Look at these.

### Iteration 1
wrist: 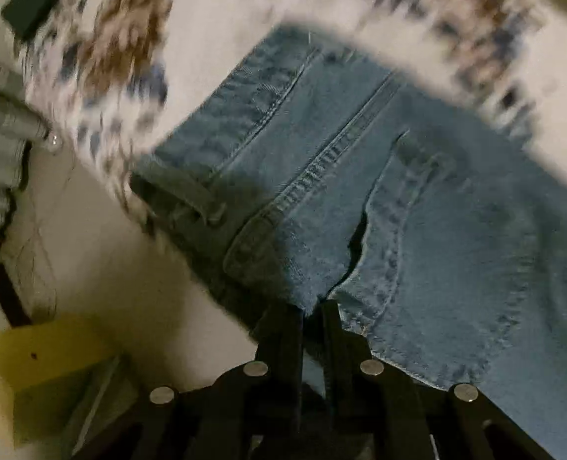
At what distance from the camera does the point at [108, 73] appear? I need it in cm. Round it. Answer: 25
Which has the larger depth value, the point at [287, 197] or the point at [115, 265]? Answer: point at [115, 265]
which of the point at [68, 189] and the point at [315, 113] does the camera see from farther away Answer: point at [68, 189]
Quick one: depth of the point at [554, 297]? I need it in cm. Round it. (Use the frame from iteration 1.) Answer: 17

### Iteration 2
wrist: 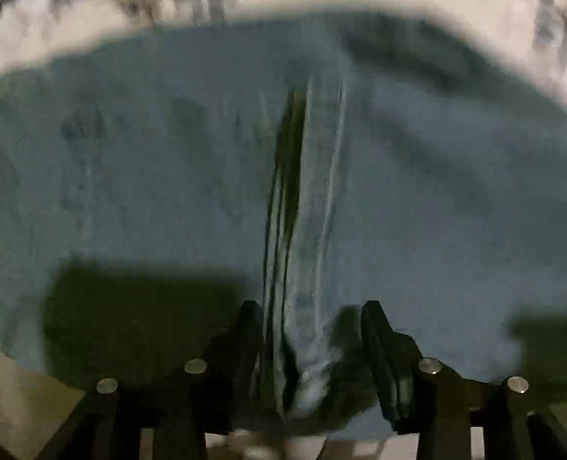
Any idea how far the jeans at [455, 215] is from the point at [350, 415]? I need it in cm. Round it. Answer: 10
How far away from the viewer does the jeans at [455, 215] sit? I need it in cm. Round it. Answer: 12
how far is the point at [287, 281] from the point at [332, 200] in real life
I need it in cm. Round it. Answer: 4
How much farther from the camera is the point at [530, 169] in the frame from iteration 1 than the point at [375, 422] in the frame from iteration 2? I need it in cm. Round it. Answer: 7
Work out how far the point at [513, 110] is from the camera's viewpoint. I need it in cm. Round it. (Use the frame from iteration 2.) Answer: 12
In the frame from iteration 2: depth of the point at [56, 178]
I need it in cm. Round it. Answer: 13
